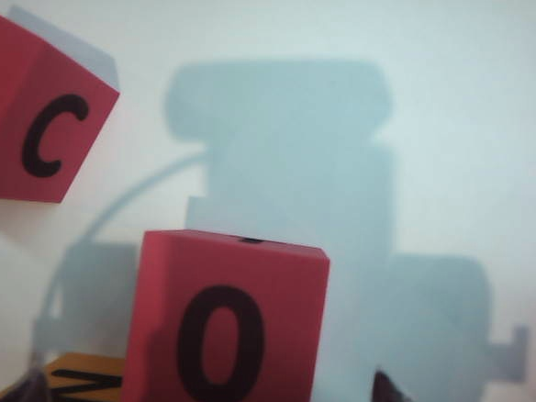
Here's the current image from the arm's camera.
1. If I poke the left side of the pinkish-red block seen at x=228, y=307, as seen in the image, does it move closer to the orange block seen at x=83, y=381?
no
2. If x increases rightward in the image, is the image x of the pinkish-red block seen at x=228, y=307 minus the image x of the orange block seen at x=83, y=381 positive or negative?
positive
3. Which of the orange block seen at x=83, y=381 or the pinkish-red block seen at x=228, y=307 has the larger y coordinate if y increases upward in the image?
the pinkish-red block
